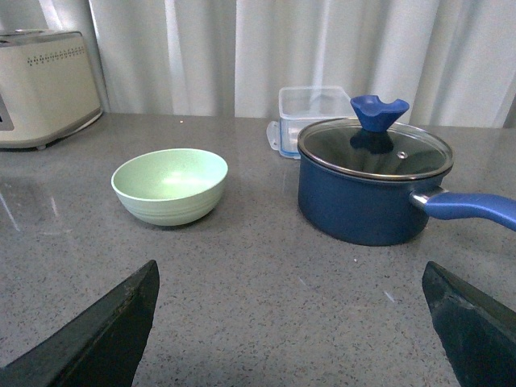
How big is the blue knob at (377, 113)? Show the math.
Physical span ≈ 4.9 cm
Edge pixels: (355, 113), (403, 113)
Span in the image = 403 - 355 = 48 px
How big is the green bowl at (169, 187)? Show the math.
Physical span ≈ 12.5 cm
Edge pixels: (113, 187), (223, 187)
Span in the image = 223 - 113 = 110 px
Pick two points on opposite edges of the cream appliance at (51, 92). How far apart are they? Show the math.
Physical span ≈ 21.1 cm
Edge pixels: (51, 31), (51, 141)
Span in the image = 141 - 31 = 110 px
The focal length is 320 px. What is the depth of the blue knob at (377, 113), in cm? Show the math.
Depth = focal length × physical span / span in the image = 320 × 4.9 / 48 = 32.7 cm
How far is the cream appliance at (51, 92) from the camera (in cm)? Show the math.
Depth = focal length × physical span / span in the image = 320 × 21.1 / 110 = 61.4 cm
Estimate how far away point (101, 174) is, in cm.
51.1
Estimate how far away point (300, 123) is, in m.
0.53
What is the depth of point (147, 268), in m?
0.09
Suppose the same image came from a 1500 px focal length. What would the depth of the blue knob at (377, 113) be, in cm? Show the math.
Depth = focal length × physical span / span in the image = 1500 × 4.9 / 48 = 153.1 cm
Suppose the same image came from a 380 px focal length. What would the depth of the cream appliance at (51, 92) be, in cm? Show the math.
Depth = focal length × physical span / span in the image = 380 × 21.1 / 110 = 72.9 cm
